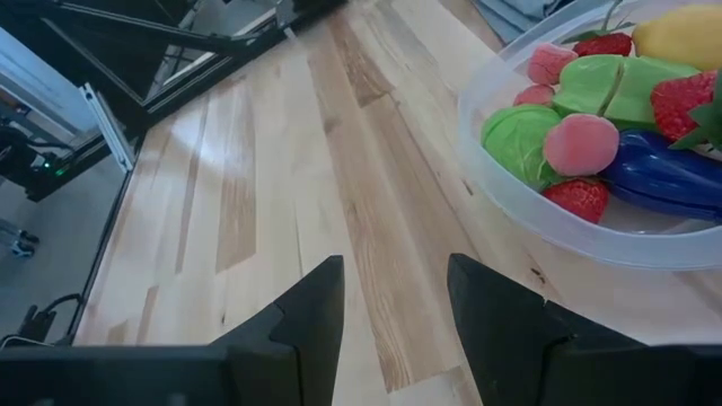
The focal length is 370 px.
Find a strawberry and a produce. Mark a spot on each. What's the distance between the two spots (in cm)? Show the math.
Strawberry: at (580, 195), depth ~ 18.0 cm
Produce: at (582, 140), depth ~ 17.1 cm
Gap across the image ~ 2.6 cm
Depth gap = 18.0 - 17.1 = 0.9 cm
Straight-line distance = sqrt(gap across the image**2 + depth gap**2) = sqrt(2.6**2 + 0.9**2) = 2.8 cm
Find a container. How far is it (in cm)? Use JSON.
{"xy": [640, 238], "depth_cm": 14.0}
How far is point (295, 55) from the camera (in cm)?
53.2
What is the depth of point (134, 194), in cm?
51.1
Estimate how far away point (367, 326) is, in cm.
23.1
